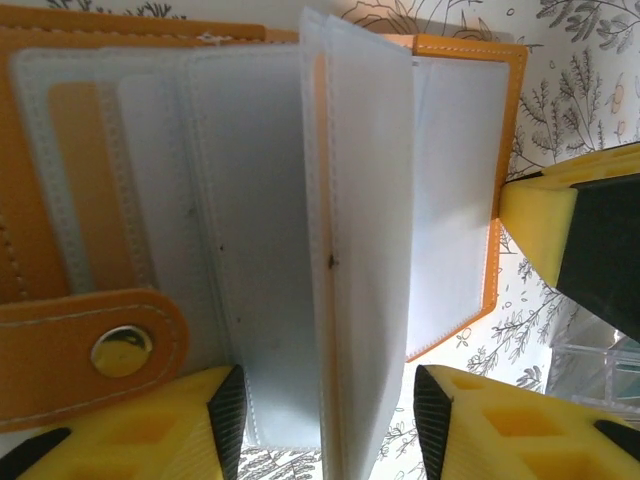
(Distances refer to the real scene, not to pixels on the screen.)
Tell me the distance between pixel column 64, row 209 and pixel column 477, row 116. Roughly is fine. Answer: 5 inches.
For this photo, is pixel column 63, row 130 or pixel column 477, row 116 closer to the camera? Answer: Pixel column 63, row 130.
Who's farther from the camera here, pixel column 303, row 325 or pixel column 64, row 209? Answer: Pixel column 303, row 325.
